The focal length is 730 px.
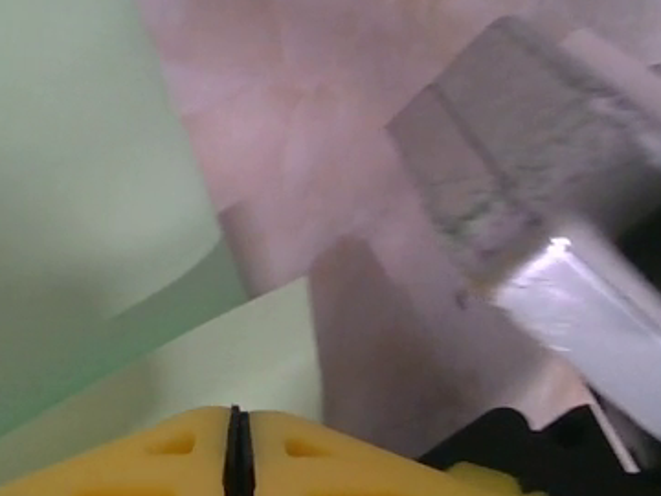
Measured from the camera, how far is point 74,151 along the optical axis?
0.338ft

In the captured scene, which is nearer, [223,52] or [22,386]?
[22,386]

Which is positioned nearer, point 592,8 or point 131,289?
point 131,289

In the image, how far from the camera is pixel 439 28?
6.37 inches

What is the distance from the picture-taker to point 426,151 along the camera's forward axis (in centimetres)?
9.1

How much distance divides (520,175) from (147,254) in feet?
0.203

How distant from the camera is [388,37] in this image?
0.150 m

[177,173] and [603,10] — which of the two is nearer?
[177,173]

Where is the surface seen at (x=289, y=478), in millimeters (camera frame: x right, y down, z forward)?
(-4, 23, 74)

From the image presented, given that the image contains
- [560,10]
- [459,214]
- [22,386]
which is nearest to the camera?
[459,214]

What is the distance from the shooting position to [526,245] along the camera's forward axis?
0.070 m

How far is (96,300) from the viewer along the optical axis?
0.354 feet

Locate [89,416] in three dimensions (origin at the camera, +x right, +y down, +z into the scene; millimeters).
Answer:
(-37, 26, 109)

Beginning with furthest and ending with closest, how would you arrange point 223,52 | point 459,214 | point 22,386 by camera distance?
point 223,52
point 22,386
point 459,214

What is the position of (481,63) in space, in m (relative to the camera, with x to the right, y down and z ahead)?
(0.019, -0.024, 0.094)

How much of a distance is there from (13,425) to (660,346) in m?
0.082

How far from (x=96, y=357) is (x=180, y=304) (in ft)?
0.055

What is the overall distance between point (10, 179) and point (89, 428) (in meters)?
0.040

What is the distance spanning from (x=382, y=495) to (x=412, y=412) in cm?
9.1

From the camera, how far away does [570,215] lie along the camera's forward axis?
6.9 cm

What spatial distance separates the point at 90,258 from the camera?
10.7cm

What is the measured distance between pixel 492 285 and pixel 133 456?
0.041 metres

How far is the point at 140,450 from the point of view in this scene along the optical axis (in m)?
0.077
